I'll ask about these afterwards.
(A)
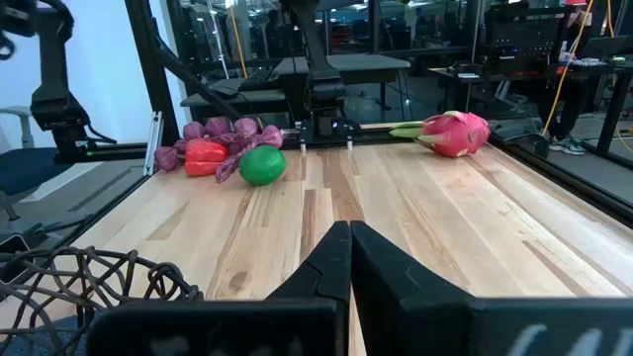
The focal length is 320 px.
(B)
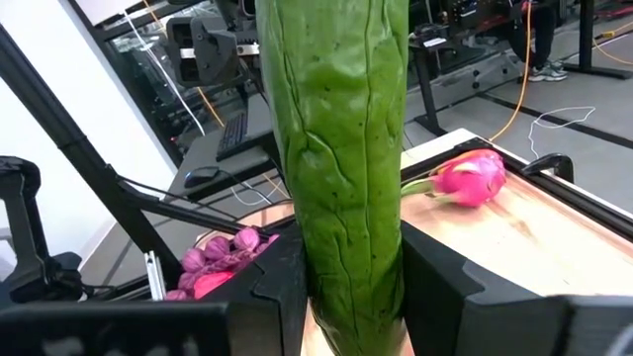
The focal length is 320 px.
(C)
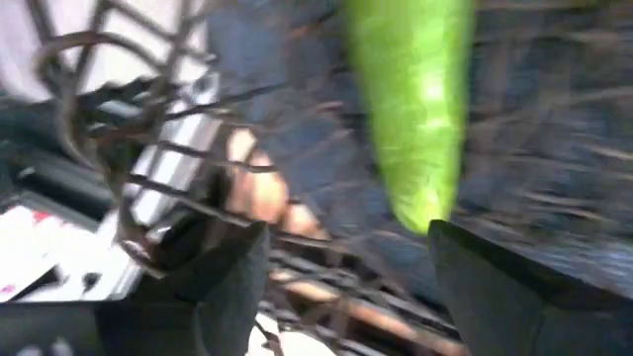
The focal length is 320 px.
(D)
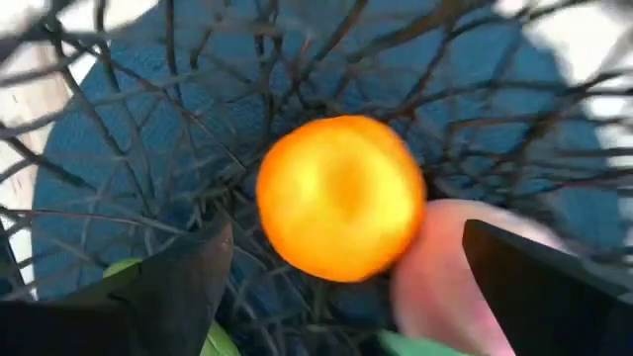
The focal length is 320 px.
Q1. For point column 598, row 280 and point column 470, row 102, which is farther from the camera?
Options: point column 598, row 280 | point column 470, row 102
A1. point column 470, row 102

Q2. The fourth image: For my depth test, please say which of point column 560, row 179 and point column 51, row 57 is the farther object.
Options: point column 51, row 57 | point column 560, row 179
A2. point column 51, row 57

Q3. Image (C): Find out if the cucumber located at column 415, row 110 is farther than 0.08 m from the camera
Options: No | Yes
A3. Yes

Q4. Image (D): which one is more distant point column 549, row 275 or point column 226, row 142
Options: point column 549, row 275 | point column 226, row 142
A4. point column 226, row 142

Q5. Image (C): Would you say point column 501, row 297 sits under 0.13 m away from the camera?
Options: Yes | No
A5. Yes

